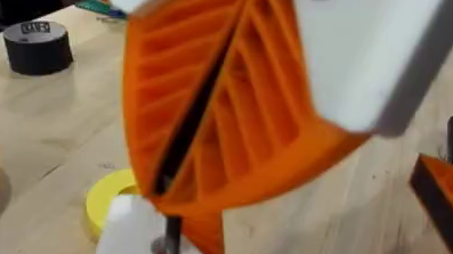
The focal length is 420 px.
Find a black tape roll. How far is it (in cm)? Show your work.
Pixel: (37, 39)
Opposite edges: (8, 54), (68, 41)
Size in pixels = sqrt((68 - 8)**2 + (54 - 41)**2) = 61 px
True size ~ 8.1 cm
Distance = focal length * true size / size in pixels = 420 * 8.1 / 61 = 55.8 cm
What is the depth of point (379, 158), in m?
0.483
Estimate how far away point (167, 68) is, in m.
0.139
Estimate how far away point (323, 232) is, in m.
0.381
